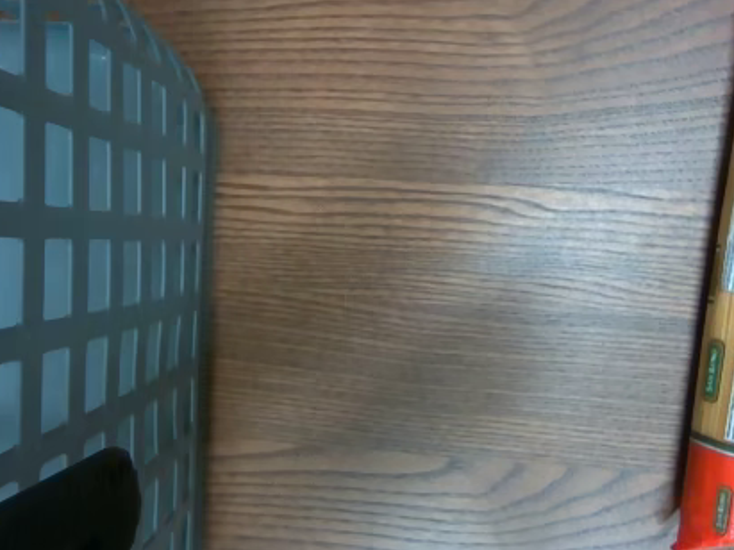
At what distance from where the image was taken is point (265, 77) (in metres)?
0.356

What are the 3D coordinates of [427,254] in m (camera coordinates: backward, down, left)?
(-0.341, -0.012, -0.036)

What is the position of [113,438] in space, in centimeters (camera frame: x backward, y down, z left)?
(-24.4, 6.5, 10.1)

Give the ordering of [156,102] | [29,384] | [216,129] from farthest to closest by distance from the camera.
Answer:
[216,129], [156,102], [29,384]

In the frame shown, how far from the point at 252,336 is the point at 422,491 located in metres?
0.139

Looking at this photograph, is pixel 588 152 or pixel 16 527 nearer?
pixel 16 527

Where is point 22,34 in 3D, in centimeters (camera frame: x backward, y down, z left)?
(-17.6, -6.8, 9.7)

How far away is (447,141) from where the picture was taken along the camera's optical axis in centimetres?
33.6

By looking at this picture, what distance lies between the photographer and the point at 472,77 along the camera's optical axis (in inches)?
13.05

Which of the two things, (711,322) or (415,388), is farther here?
(415,388)

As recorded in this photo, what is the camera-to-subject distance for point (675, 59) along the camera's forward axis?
1.012 feet

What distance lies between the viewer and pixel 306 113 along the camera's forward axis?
13.84 inches

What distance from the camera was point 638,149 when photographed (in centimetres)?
31.4

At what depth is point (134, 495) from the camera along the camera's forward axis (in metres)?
0.101

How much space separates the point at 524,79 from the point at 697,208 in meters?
0.123

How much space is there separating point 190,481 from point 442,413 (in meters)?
0.150

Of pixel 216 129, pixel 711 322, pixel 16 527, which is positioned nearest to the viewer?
pixel 16 527

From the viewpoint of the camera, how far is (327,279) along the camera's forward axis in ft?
1.158

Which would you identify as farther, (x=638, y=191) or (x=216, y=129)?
(x=216, y=129)

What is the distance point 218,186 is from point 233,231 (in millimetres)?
29

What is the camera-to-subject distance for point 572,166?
0.322 meters

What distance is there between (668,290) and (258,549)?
0.294 metres

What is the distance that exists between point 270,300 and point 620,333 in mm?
208
